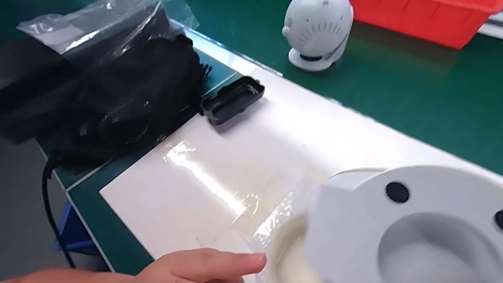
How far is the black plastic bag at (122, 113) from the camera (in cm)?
36.2
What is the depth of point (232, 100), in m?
0.36
